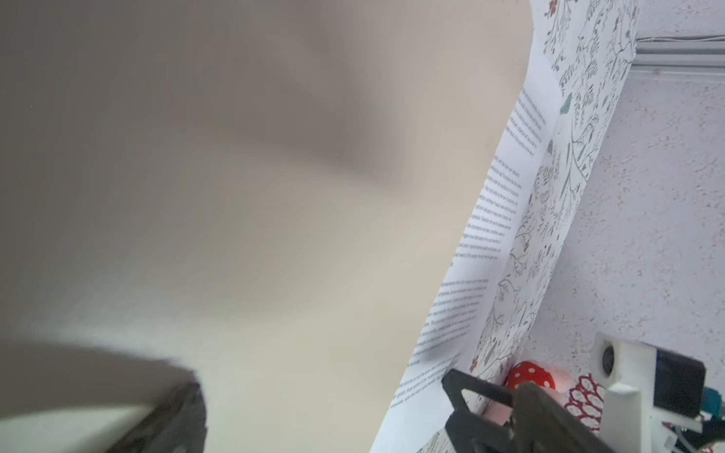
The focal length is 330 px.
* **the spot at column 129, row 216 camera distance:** 6.9 centimeters.
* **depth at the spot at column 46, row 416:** 6.9 centimeters.
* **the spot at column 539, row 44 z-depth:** 21.0 centimeters.
